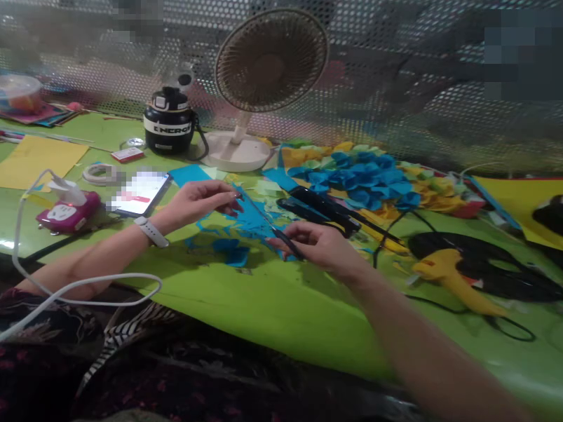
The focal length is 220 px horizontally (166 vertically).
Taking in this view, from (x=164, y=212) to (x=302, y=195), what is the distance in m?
0.28

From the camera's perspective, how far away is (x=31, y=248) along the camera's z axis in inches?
8.23

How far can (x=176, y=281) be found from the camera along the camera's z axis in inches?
10.94

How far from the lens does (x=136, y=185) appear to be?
369mm

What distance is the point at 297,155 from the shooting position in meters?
0.64

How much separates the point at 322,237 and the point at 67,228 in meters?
0.37

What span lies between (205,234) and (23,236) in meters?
0.29

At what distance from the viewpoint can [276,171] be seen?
0.58 m

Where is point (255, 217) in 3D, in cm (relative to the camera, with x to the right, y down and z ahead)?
(-4.7, 1.6, 43.4)

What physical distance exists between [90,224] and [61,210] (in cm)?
5.4

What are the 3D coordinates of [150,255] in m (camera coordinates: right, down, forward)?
(-0.188, 0.091, 0.290)

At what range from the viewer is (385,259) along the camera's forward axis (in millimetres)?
488

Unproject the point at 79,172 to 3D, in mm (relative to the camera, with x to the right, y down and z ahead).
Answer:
(-398, -109, 335)

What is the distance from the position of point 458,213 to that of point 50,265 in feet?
2.58

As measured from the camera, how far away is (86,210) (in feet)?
0.89

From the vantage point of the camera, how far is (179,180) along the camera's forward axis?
1.395 feet

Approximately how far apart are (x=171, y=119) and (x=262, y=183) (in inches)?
10.77

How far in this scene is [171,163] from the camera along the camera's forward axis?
0.46 m
